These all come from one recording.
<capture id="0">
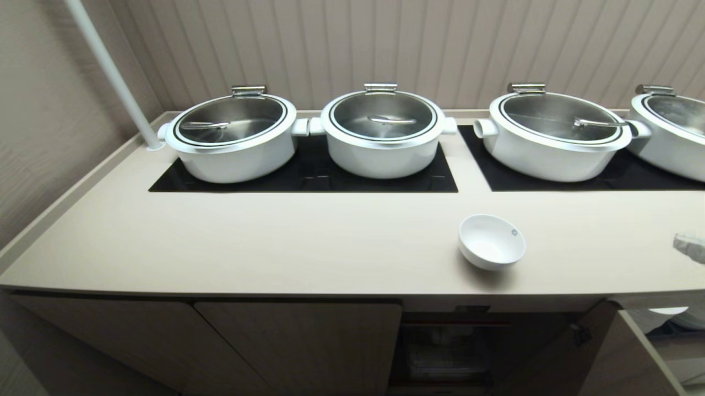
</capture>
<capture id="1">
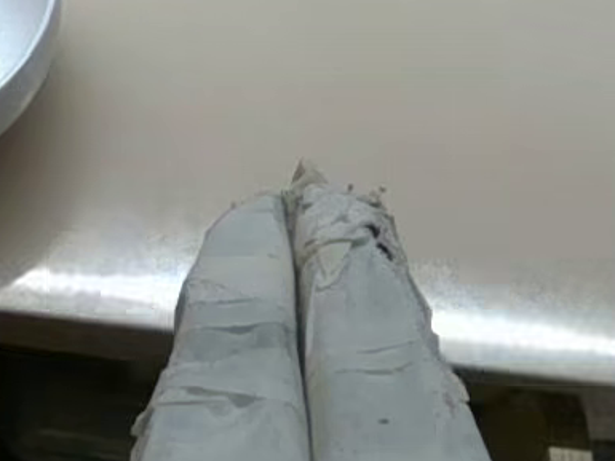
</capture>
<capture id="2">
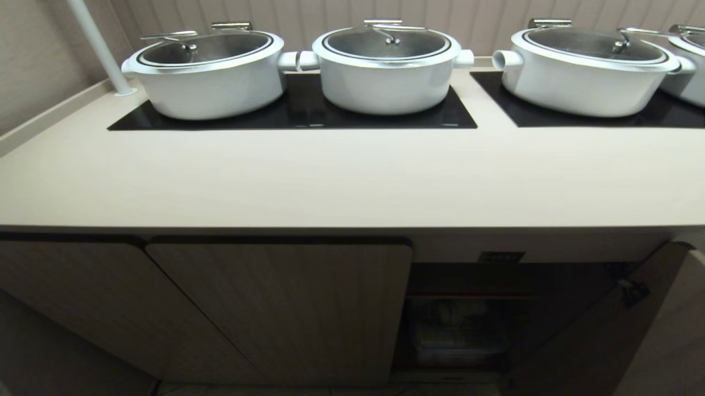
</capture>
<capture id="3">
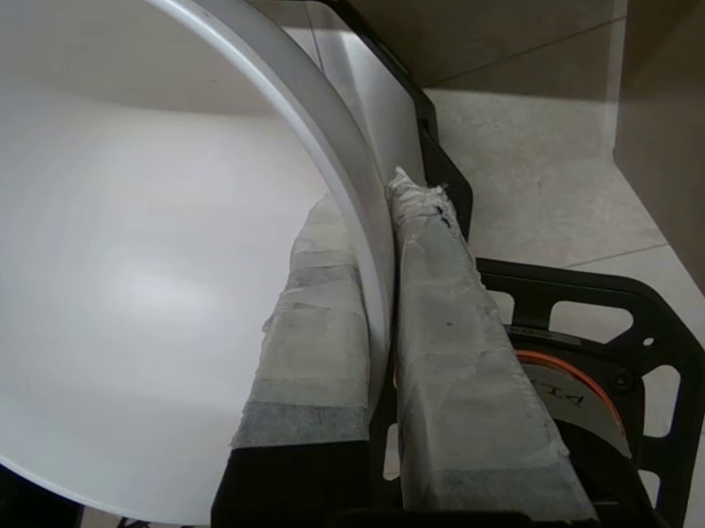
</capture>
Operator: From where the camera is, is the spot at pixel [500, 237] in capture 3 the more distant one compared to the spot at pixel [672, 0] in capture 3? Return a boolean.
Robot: True
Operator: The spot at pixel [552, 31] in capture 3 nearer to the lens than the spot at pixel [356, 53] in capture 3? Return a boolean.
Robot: False
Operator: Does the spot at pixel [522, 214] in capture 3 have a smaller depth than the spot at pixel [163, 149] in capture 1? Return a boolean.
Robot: False
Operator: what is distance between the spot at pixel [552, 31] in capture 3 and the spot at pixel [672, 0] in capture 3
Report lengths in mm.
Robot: Approximately 282 mm.
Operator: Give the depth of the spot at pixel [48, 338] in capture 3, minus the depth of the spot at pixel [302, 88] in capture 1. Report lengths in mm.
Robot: -183 mm.
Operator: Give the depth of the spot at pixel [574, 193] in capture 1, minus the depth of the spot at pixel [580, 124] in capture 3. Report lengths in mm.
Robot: -518 mm.
